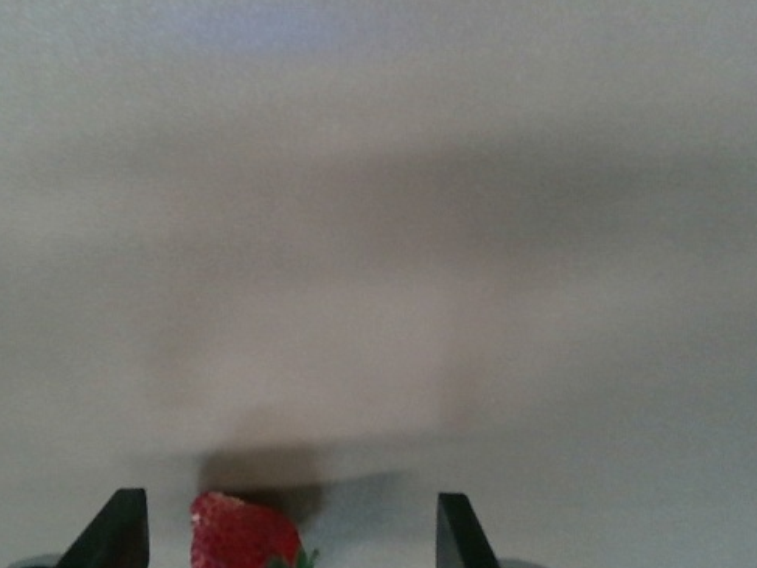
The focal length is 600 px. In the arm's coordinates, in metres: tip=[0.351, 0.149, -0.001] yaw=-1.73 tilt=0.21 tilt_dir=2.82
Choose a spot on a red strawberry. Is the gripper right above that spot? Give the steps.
Red strawberry: at (251, 565)
Going straight down, the gripper lands at: (300, 488)
Offset right in the image ≈ -0.012 m
Offset up in the image ≈ -0.007 m
Image right, in the arm's axes = (cos(yaw), sin(yaw)) = (cos(-1.73), sin(-1.73)) = (-0.159, -0.987)
Image up, in the arm's axes = (-sin(yaw), cos(yaw)) = (0.987, -0.159)
Move = offset right × image right + offset up × image up = -0.012 × (-0.159, -0.987) + (-0.007) × (0.987, -0.159) = (-0.005, 0.013) m
New position = tip + move = (0.351, 0.149) + (-0.005, 0.013) = (0.346, 0.162) m
Distance to move = √((-0.005)² + 0.013²) = 0.014 m
Lined up (within 0.02 m)? 0.014 < 0.02, so yes
